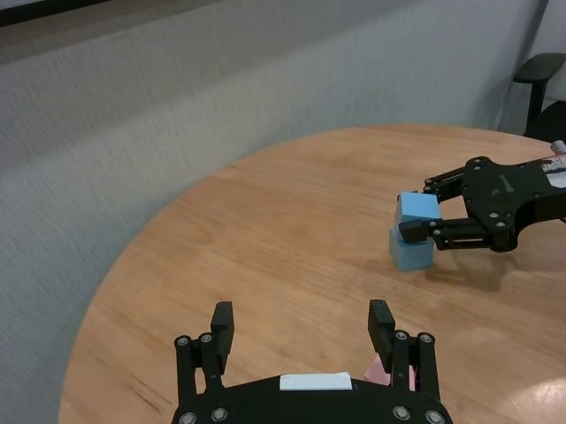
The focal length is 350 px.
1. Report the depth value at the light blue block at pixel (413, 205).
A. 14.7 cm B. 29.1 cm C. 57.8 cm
B. 29.1 cm
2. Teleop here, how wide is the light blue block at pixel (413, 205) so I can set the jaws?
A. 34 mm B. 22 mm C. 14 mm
A. 34 mm
